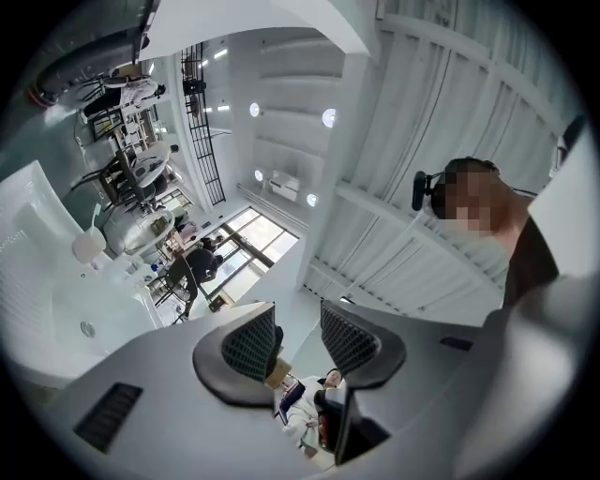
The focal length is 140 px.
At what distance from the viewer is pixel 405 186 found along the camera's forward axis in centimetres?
126.7

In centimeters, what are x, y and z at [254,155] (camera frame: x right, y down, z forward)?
(-219.8, -406.2, 638.5)

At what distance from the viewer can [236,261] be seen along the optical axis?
5.130m

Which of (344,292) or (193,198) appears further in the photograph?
(193,198)

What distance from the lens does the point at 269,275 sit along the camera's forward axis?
464.2 centimetres

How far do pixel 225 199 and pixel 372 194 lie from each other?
23.174 feet

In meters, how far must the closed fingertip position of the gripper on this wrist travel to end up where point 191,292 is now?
1.574

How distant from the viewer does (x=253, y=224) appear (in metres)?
6.323

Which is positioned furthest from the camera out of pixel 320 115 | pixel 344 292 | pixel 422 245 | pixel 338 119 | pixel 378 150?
pixel 320 115

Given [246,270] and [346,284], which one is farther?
[246,270]

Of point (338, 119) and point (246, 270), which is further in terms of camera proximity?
point (246, 270)

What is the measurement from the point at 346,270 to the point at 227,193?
6666mm

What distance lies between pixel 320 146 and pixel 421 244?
4500 mm

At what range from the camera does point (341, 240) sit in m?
2.335

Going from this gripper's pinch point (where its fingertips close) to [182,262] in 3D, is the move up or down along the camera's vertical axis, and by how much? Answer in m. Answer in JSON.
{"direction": "down", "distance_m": 0.222}

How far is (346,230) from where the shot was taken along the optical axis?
214.7 cm

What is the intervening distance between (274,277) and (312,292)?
1383 millimetres

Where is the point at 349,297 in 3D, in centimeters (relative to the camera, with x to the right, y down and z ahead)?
(118.8, 144.7, 304.3)

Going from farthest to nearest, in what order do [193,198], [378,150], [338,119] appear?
1. [193,198]
2. [378,150]
3. [338,119]

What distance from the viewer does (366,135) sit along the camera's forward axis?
1.205 m

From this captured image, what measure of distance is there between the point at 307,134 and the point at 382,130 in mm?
4280

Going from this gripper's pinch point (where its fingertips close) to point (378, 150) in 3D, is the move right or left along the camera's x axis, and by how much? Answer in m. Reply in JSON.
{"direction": "right", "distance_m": 0.827}

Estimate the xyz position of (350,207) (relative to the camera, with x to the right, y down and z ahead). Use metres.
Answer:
(0.717, -0.391, 1.871)

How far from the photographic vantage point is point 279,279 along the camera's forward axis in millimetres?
4582

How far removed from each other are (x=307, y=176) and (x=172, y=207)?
6.691 metres

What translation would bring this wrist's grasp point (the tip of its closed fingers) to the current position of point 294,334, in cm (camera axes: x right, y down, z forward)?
(-10.8, 277.9, 347.3)

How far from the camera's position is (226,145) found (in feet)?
17.244
